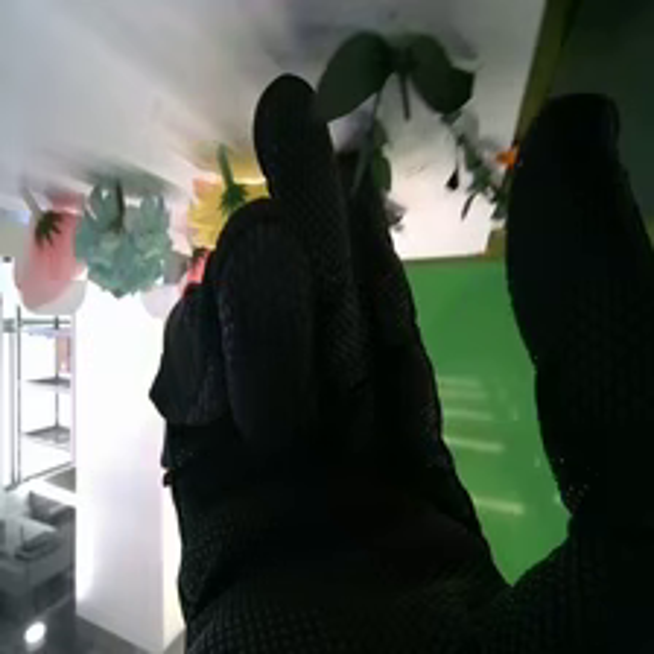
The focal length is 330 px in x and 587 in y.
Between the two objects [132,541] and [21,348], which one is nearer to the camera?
[132,541]

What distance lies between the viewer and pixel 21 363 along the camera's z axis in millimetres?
3539

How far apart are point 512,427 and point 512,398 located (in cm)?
5.4

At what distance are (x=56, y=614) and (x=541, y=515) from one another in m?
3.910

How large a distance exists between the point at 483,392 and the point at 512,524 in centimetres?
25.2

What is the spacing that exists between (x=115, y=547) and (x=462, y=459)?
111.34 inches

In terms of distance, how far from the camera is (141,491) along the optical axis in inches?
102.66

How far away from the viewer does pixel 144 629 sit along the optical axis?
261.1 centimetres

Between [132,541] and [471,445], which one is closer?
[471,445]

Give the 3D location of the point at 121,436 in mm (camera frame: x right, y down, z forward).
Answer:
(-1704, 513, 2667)

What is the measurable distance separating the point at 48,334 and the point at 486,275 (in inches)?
165.75

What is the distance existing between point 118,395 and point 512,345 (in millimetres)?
2836

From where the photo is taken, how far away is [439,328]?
1169 millimetres

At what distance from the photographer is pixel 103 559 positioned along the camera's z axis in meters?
2.734

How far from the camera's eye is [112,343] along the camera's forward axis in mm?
2685

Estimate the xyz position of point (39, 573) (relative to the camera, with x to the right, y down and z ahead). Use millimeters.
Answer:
(-2996, 1444, 3372)

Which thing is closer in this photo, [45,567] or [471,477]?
[471,477]

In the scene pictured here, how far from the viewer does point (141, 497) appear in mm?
2608

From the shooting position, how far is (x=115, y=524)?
8.831 feet

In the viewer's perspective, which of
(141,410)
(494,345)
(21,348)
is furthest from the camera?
(21,348)

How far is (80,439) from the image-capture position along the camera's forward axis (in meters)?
2.802

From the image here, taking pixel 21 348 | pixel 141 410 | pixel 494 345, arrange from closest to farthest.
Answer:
pixel 494 345 < pixel 141 410 < pixel 21 348

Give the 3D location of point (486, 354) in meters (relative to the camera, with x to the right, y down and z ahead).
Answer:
(0.526, 0.057, 1.111)
